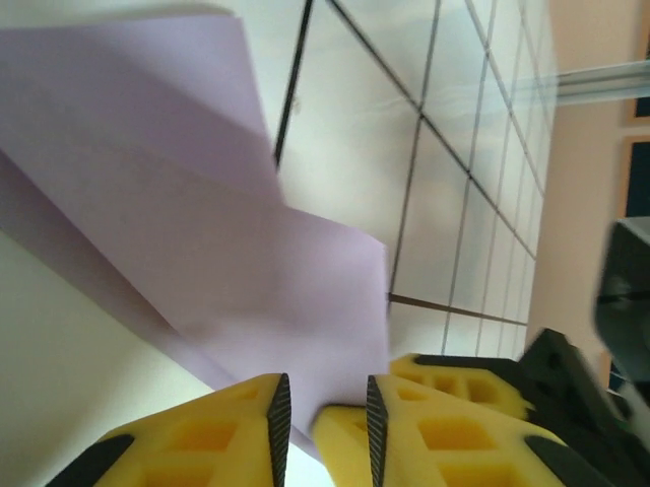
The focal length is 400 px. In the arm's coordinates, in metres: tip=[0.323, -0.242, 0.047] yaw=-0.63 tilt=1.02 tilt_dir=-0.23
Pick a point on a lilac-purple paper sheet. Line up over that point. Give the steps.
Lilac-purple paper sheet: pixel (132, 121)
Going straight down, the gripper lands at: (221, 357)
Offset right in the picture ≈ -0.022 m
Offset up in the picture ≈ 0.062 m
Picture right, in the arm's axes = (cos(yaw), sin(yaw)) = (cos(-0.63), sin(-0.63)) = (0.808, -0.589)
Picture up, in the arm's axes = (-sin(yaw), cos(yaw)) = (0.589, 0.808)
Move = offset right * picture right + offset up * picture up = -0.022 * (0.808, -0.589) + 0.062 * (0.589, 0.808) = (0.019, 0.063) m
Goal = tip + move = (0.323, -0.242) + (0.019, 0.063) = (0.342, -0.179) m
Length of the move = sqrt(0.019^2 + 0.063^2) = 0.066 m
Lined up before the move (within 0.02 m)? 0.066 >= 0.02, so no
